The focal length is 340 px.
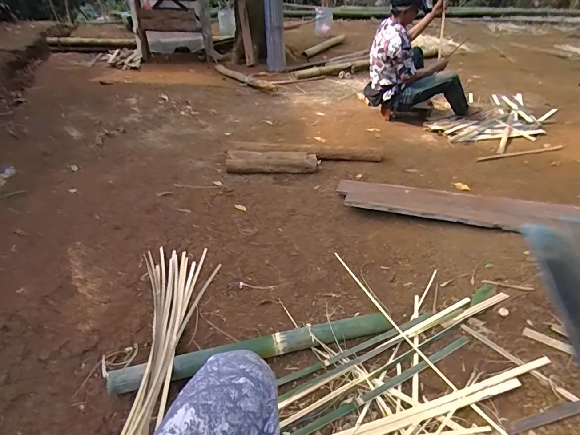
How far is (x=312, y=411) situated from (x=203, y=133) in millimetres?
2131

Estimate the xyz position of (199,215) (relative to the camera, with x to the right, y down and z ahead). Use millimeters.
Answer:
(-404, -9, 1539)

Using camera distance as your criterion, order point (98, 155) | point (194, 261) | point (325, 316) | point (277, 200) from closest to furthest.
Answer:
point (325, 316), point (194, 261), point (277, 200), point (98, 155)

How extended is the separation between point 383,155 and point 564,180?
1.005 meters

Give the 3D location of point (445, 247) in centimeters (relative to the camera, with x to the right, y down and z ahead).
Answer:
(58.7, 11.5, 130.5)

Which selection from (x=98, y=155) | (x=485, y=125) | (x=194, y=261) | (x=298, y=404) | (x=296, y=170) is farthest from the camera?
(x=485, y=125)

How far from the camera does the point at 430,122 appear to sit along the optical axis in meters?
2.466

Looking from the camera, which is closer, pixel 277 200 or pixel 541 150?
pixel 277 200

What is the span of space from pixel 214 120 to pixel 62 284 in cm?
172.2

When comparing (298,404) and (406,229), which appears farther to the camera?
(406,229)

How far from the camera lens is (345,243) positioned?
4.436ft

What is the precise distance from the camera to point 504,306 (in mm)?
1035

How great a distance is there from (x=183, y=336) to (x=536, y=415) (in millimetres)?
888

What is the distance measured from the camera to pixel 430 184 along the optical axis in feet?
5.791

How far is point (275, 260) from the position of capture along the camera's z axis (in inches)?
50.79

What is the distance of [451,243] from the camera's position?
1322mm

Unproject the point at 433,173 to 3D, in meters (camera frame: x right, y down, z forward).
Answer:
(0.770, -0.235, 1.844)

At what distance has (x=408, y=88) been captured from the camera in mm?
2370

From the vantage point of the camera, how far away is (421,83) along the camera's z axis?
231.5 centimetres

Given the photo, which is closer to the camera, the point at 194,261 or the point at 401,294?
the point at 401,294

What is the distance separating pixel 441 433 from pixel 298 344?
1.257ft

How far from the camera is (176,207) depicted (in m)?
1.563

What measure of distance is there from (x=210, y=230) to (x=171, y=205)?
0.903ft
